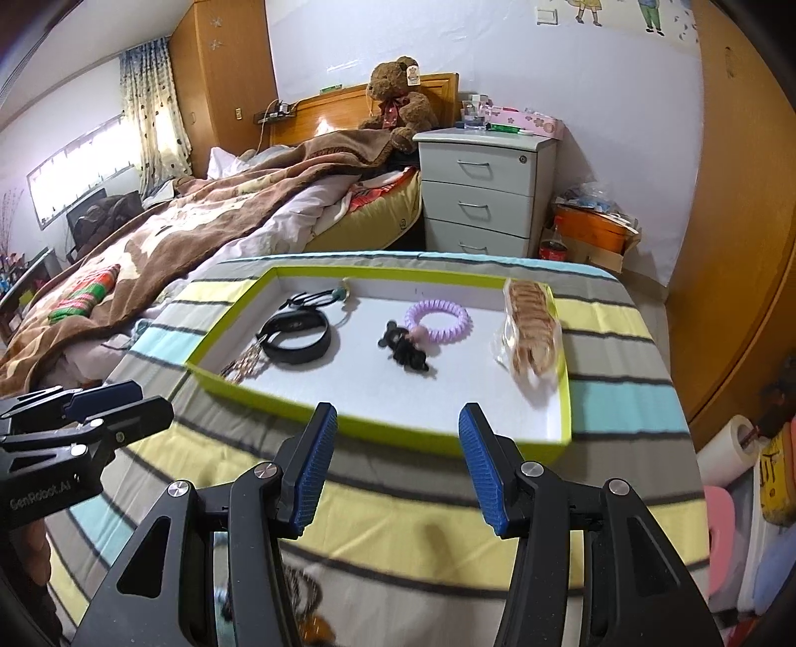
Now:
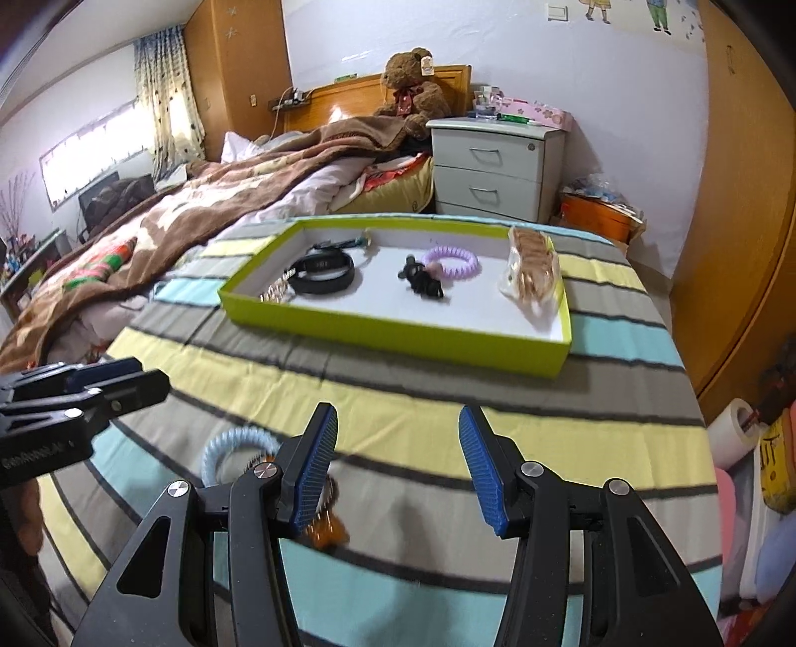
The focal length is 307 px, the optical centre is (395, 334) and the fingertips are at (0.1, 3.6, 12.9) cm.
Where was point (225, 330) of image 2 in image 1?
[199, 402]
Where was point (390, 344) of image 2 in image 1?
[369, 435]
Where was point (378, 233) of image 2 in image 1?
[358, 282]
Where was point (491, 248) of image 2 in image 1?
[483, 299]
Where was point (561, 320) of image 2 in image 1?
[560, 402]
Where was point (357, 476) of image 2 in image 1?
[340, 580]
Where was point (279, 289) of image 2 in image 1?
[252, 356]
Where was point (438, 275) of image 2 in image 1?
[422, 344]
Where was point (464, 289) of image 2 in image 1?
[453, 355]
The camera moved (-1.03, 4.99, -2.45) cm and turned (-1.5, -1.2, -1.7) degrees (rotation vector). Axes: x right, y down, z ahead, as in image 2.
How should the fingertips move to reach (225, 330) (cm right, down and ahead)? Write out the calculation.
Same point in image 1: (199, 402)
Lens distortion: too large to triangulate
Depth by eye ≈ 24.6 cm
Right of the camera ≈ -15.3 cm
Down from the camera ≈ -0.3 cm
Offset = (right, down, depth) - fingertips = (-15.3, -0.3, 24.6) - (0.1, 3.6, 12.9) = (-15.4, -3.9, 11.7) cm
Between the fingers? no
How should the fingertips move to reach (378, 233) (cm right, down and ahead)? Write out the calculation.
Same point in image 1: (358, 282)
Lens distortion: too large to triangulate
Depth by eye ≈ 31.4 cm
Right of the camera ≈ -1.8 cm
Down from the camera ≈ -10.8 cm
Offset = (right, down, depth) - fingertips = (-1.8, -10.8, 31.4) - (0.1, 3.6, 12.9) = (-1.9, -14.4, 18.5) cm
Between the fingers? no
